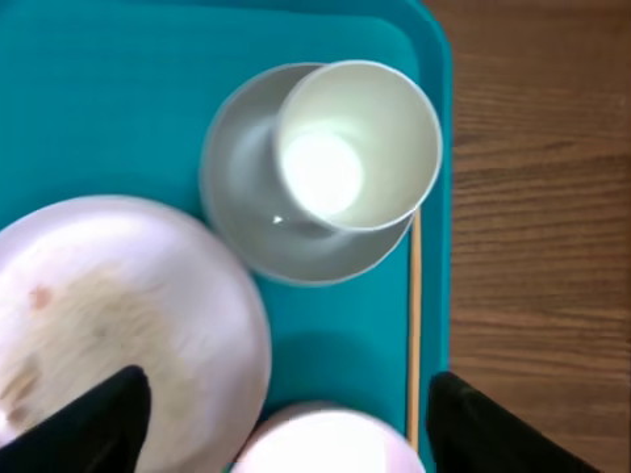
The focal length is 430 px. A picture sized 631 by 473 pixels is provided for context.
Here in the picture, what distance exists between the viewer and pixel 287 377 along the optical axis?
27.6 centimetres

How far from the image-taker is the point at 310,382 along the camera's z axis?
0.916 feet

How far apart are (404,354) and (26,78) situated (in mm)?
297

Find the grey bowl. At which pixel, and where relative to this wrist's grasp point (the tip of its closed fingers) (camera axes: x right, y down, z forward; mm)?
[250, 216], offset (-34, -47, 168)

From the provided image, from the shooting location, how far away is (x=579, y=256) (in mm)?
312

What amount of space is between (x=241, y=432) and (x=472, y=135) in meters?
0.247

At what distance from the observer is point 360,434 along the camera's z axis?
9.71 inches

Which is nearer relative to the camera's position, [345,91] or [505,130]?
[345,91]

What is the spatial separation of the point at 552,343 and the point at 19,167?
372 millimetres

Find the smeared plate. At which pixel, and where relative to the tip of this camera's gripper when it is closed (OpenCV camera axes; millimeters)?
[100,327], offset (-123, 21, 154)

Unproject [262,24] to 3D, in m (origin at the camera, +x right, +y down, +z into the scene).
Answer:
(-0.035, -0.137, 0.273)

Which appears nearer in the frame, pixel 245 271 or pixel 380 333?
pixel 245 271

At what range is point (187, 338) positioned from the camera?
0.260m

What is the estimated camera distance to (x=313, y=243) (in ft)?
0.878

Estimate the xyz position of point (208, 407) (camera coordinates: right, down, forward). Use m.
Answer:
(-0.067, 0.108, 0.263)

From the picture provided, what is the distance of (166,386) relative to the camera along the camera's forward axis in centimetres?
25.8

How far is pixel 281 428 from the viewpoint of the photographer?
0.773ft

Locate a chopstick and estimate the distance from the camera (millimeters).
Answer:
[413,327], 289 millimeters

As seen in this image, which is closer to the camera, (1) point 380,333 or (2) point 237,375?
(2) point 237,375

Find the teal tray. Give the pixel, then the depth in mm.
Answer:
(132, 118), 260 mm

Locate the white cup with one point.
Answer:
(358,142)

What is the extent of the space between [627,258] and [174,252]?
31.7 centimetres
